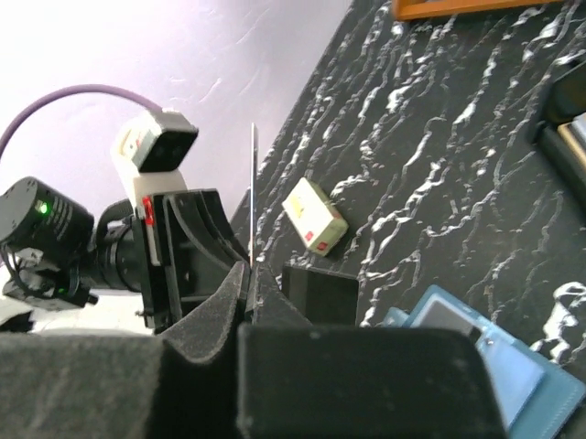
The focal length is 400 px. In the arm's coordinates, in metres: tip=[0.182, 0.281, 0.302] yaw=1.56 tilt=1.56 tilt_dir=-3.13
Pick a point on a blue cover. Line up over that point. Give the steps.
Blue cover: at (538, 392)
Spot straight below the gripper: (529, 387)
Gap right in the image ≈ 0.003 m
Gap up in the image ≈ -0.003 m
Image right, in the arm's axes = (cos(yaw), sin(yaw)) = (cos(1.56), sin(1.56)) = (0.011, 1.000)
Image up, in the arm's axes = (-sin(yaw), cos(yaw)) = (-1.000, 0.011)
Move = gap right × image right + gap up × image up = 0.003 × (0.011, 1.000) + (-0.003) × (-1.000, 0.011) = (0.003, 0.003) m
Target = tip + move = (0.182, 0.281) + (0.003, 0.003) = (0.185, 0.284) m
Length of the move = √(0.003² + 0.003²) = 0.004 m
Already lined up (within 0.02 m)? 0.004 < 0.02, so yes
